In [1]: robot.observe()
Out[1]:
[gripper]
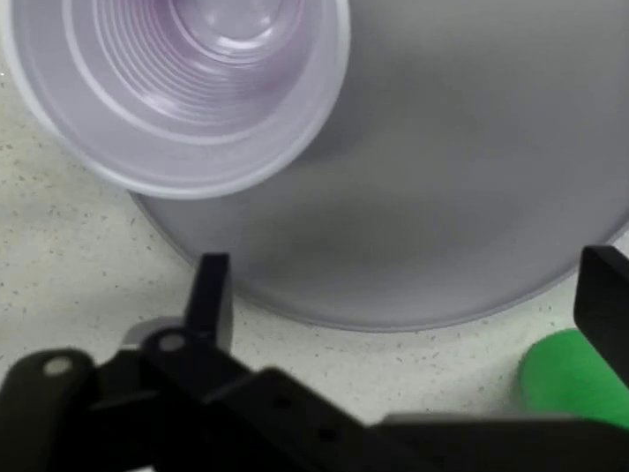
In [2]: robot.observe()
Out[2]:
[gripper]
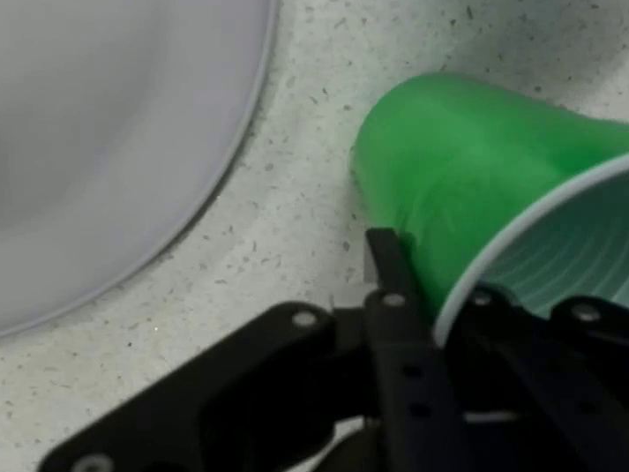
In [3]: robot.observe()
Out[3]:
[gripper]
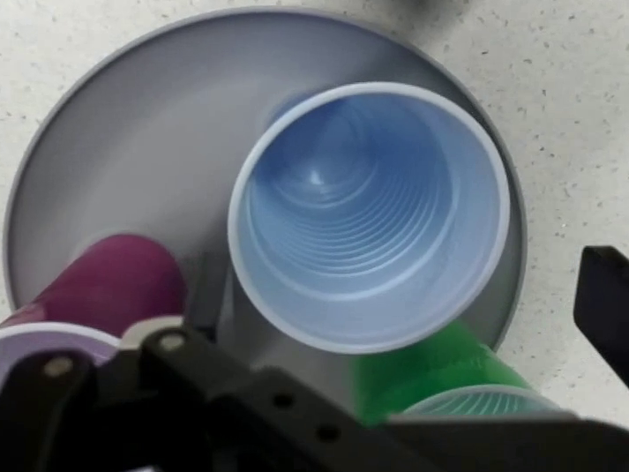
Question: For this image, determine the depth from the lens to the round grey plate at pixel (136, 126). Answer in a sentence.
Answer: In this image, the depth of the round grey plate at pixel (136, 126) is roughly 30.5 centimeters.

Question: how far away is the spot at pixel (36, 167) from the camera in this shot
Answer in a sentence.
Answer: The spot at pixel (36, 167) is at a depth of 30.0 centimeters.

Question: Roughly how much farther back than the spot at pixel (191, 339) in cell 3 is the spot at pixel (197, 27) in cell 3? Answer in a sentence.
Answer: Taking the spot at pixel (191, 339) in cell 3 as the reference, the spot at pixel (197, 27) in cell 3 is farther away by 17.0 centimeters.

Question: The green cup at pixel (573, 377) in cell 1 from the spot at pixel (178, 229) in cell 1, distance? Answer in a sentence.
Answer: The Euclidean distance from the green cup at pixel (573, 377) in cell 1 to the spot at pixel (178, 229) in cell 1 measures 20.6 centimeters.

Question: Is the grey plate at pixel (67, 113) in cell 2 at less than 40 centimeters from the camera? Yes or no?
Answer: yes

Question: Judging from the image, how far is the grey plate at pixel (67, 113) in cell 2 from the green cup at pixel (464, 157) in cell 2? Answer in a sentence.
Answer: The distance of the grey plate at pixel (67, 113) in cell 2 from the green cup at pixel (464, 157) in cell 2 is about 13.5 centimeters.

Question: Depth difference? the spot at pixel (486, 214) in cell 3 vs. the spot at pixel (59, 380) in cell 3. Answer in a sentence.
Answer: Along the viewing axis, the spot at pixel (486, 214) in cell 3 lies beyond the spot at pixel (59, 380) in cell 3 by 12.1 centimeters.

